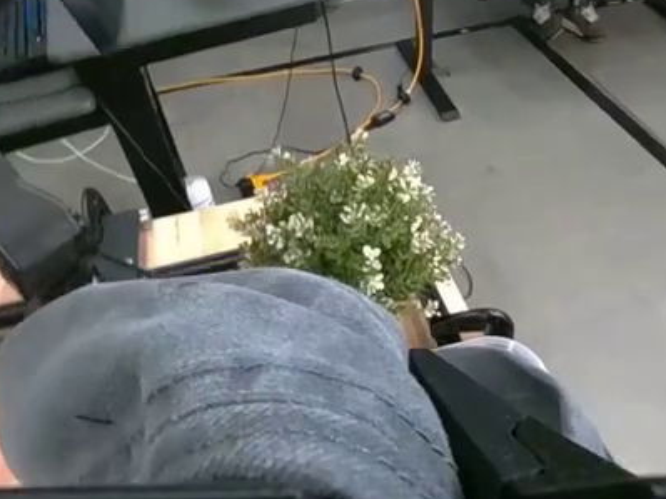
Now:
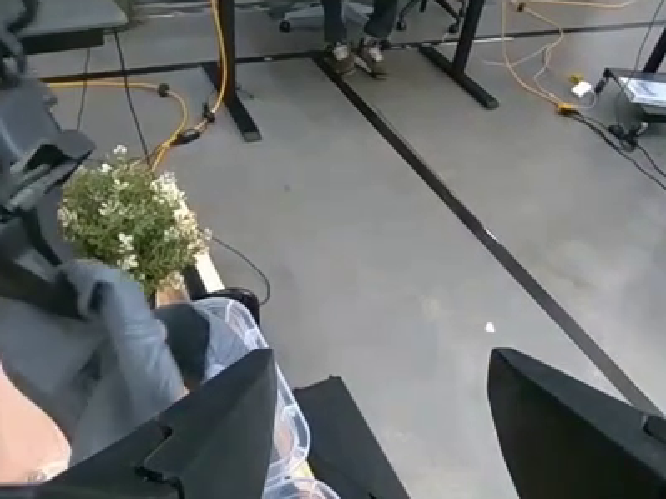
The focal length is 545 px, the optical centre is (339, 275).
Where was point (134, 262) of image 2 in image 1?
[380, 284]
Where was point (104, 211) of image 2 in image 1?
[347, 216]
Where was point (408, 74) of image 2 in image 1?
[631, 32]
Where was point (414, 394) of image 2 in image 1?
[651, 419]
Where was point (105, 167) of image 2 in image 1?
[343, 159]
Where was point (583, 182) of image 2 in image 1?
out of view
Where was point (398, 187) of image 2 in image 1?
[622, 167]
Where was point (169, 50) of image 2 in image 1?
[362, 33]
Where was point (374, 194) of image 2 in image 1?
[593, 175]
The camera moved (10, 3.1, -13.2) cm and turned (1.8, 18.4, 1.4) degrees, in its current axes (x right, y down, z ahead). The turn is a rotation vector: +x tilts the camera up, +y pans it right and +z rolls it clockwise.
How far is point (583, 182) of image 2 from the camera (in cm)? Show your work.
In image 1: out of view, so can't triangulate
Depth by eye ≈ 263.1 cm
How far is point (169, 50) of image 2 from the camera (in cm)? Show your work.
In image 1: (362, 33)
Lens distortion: small
Without the rotation = (362, 33) rotated by (-1.8, -18.4, -1.4) degrees = (178, 46)
Parallax in x = 178 - 169 = 9 px, too small to triangulate
Depth by eye ≈ 312.4 cm
